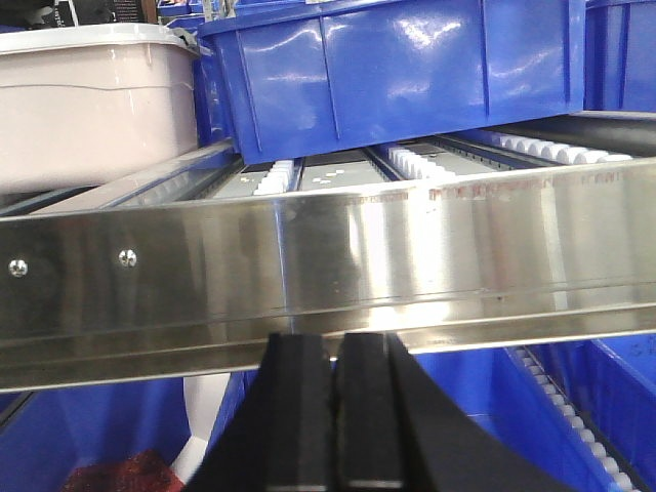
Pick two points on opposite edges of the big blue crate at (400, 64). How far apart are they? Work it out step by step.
Actual span ~ 42.4 cm
Endpoints: (226, 93), (583, 35)
Span in the image = sqrt((583 - 226)**2 + (93 - 35)**2) = 362 px
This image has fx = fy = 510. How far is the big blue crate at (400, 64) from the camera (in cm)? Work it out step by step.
Distance = focal length * actual span / span in the image = 510 * 42.4 / 362 = 59.7 cm
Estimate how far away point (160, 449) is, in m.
0.954
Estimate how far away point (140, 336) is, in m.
0.274
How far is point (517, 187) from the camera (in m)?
0.258
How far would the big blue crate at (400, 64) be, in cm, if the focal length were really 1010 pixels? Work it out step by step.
Distance = focal length * actual span / span in the image = 1010 * 42.4 / 362 = 118.3 cm
